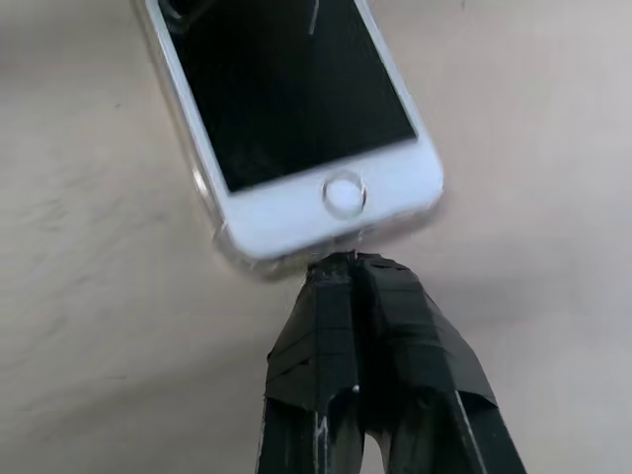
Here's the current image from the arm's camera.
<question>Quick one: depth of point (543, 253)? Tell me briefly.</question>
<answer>From the lens, point (543, 253) is about 115 millimetres away.</answer>
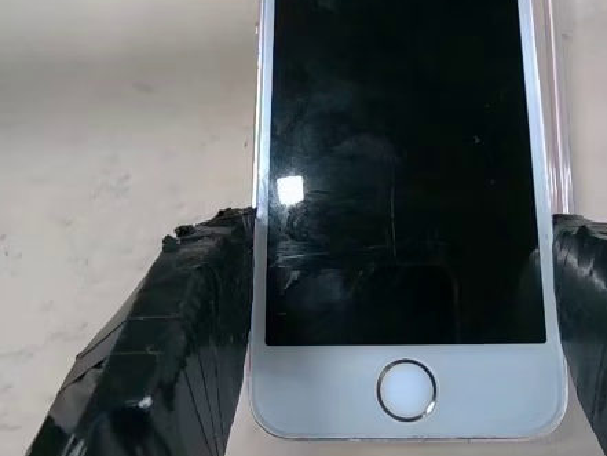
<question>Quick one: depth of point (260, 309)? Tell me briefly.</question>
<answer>From the lens, point (260, 309) is about 100 millimetres away.</answer>
